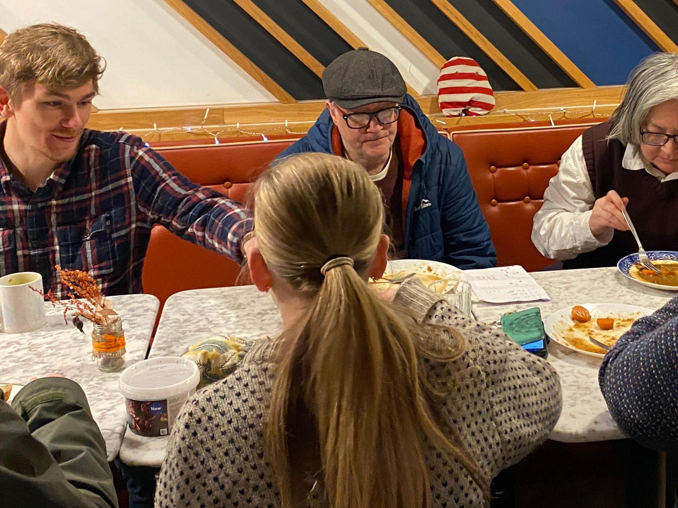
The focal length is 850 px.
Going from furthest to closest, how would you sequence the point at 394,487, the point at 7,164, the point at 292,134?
1. the point at 292,134
2. the point at 7,164
3. the point at 394,487

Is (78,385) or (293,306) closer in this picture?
(293,306)

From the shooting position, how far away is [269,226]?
1124 millimetres

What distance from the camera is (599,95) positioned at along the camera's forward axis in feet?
12.3

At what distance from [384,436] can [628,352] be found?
0.46 metres

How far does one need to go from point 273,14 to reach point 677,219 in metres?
2.03

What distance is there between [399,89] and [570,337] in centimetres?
103

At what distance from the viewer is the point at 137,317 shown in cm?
197

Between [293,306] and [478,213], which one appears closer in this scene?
[293,306]

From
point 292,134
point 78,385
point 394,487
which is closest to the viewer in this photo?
point 394,487

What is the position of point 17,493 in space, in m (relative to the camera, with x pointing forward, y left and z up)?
(1.05, 0.37, -0.28)

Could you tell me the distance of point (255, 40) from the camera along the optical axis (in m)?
3.76

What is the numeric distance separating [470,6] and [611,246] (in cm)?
161

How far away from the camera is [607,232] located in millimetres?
2397

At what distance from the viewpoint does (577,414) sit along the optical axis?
1.42 metres

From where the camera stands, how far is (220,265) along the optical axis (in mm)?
2963

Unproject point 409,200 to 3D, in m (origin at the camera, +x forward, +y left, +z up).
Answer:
(2.60, -0.22, 0.17)

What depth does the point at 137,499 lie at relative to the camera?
165 centimetres

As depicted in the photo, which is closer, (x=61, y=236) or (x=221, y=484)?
(x=221, y=484)

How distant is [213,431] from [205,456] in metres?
0.03

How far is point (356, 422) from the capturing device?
103cm

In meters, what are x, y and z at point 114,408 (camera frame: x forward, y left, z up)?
(1.53, 0.39, -0.27)

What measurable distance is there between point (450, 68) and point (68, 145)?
181 cm
